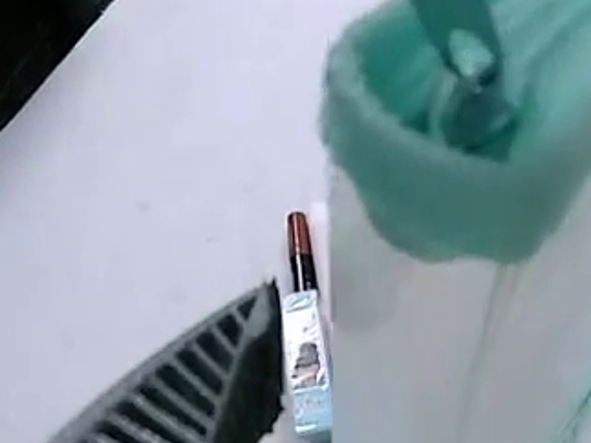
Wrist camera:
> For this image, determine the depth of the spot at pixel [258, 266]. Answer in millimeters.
It's roughly 389 mm from the lens.
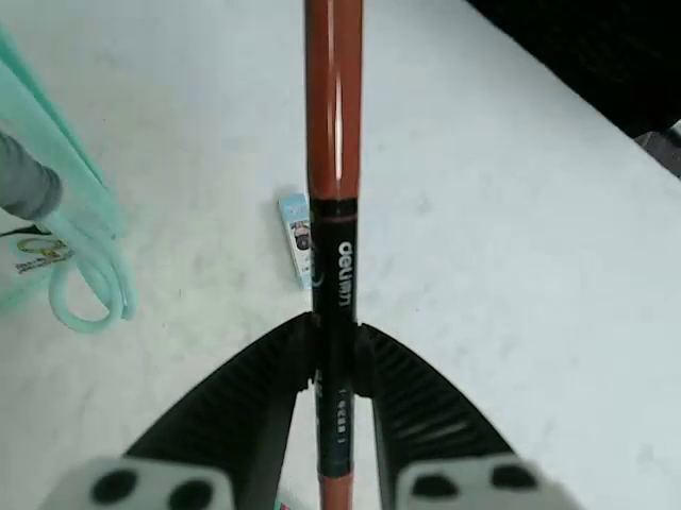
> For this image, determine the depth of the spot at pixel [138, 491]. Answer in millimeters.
It's roughly 72 mm from the lens.
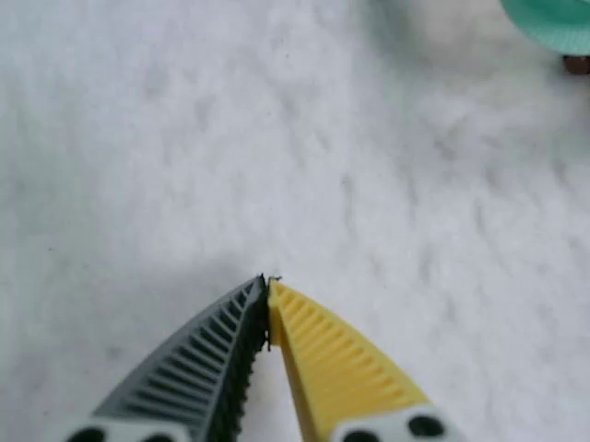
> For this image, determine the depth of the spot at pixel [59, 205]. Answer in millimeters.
It's roughly 158 mm from the lens.
